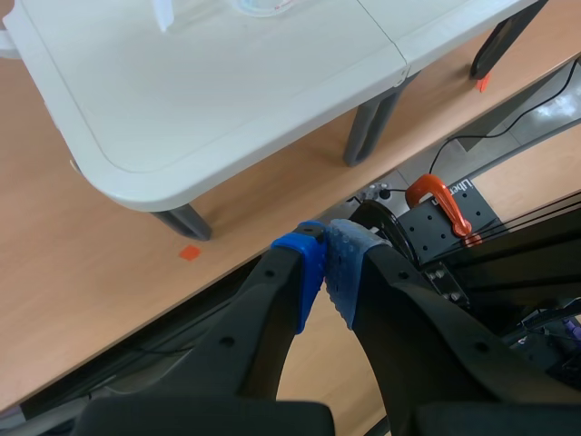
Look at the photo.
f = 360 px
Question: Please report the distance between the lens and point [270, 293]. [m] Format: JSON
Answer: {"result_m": 0.085}

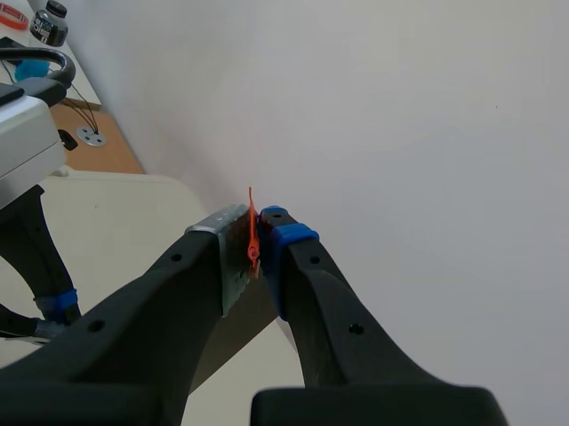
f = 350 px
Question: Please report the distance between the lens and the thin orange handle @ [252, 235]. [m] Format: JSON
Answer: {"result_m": 0.123}

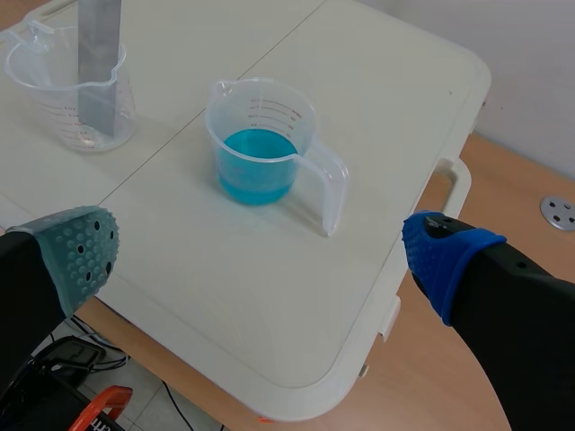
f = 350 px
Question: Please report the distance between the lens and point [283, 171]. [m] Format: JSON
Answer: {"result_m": 0.294}

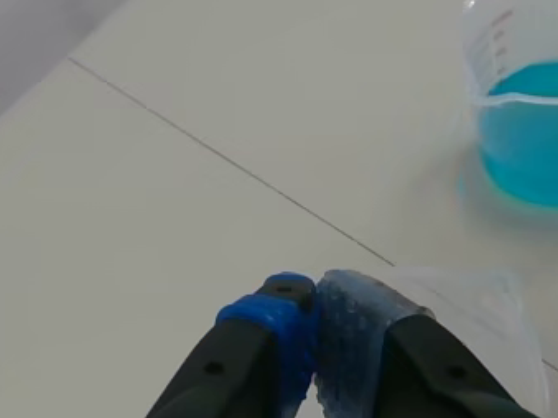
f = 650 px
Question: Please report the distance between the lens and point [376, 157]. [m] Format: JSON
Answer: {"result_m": 0.380}

